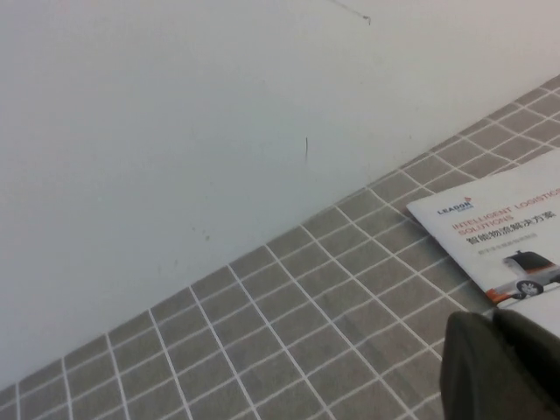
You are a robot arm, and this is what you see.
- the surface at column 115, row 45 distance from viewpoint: 18 inches
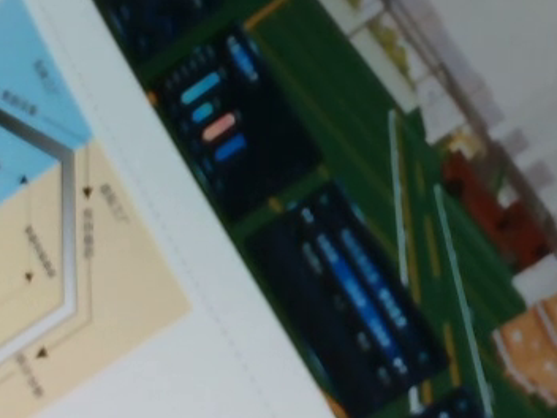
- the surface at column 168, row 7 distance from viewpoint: 6 inches
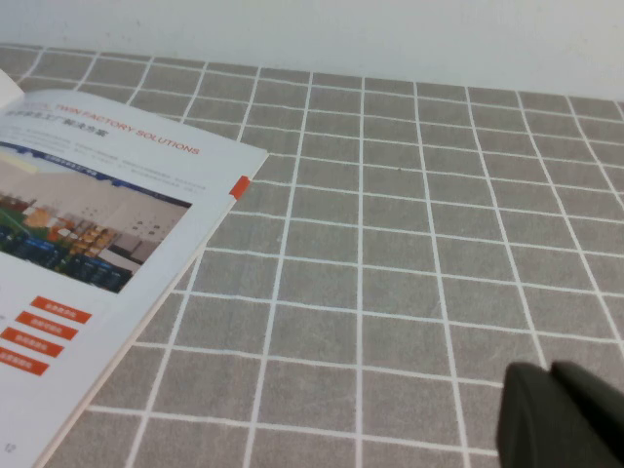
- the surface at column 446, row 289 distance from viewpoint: 14 inches
